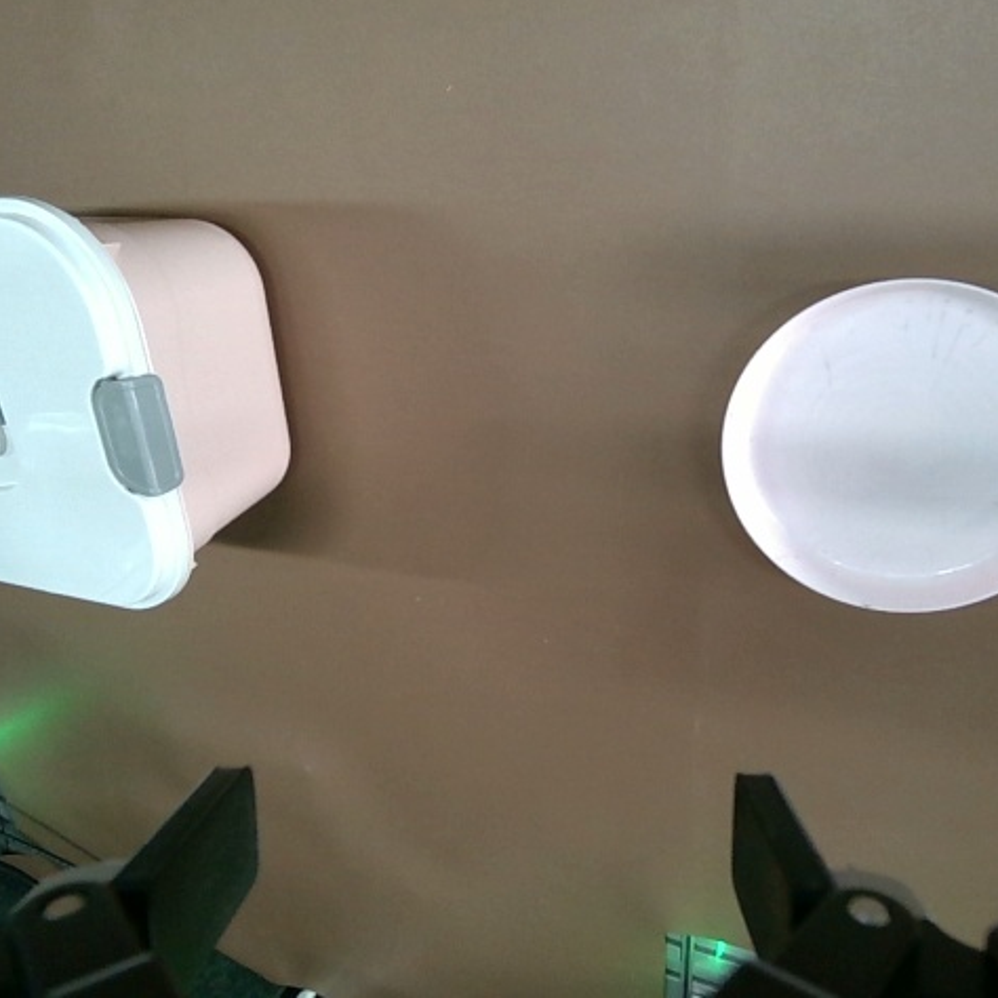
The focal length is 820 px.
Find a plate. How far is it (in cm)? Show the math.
Location: (914, 441)
Edges: (914, 281), (914, 611)
Apparent size = 611 - 281 = 330 px
Actual size ≈ 18.1 cm
Depth = focal length · actual size / apparent size = 820 · 18.1 / 330 = 45.0 cm
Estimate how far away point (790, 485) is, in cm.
46.5
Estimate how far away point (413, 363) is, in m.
0.529
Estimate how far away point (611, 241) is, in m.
0.451
